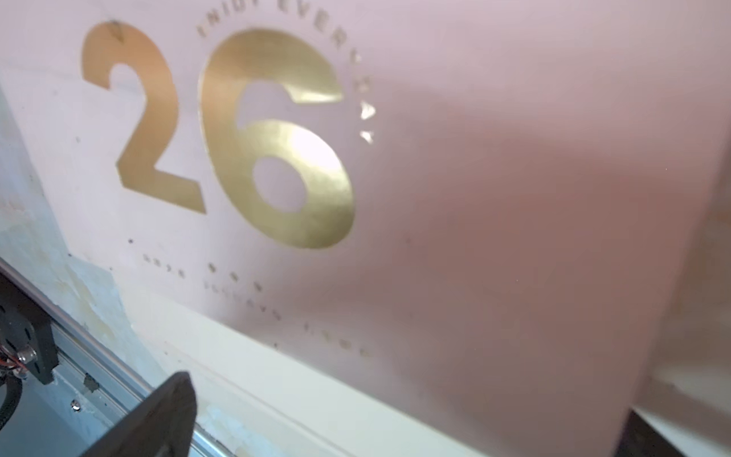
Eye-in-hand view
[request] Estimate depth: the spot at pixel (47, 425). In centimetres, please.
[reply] 38.5 cm
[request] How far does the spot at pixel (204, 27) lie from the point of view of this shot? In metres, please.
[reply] 0.069 m
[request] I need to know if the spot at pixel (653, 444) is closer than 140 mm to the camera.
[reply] yes
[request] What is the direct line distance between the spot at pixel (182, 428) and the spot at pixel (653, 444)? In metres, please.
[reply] 0.102 m
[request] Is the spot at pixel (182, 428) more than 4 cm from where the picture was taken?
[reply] yes
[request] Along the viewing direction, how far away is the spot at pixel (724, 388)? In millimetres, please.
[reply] 89 mm
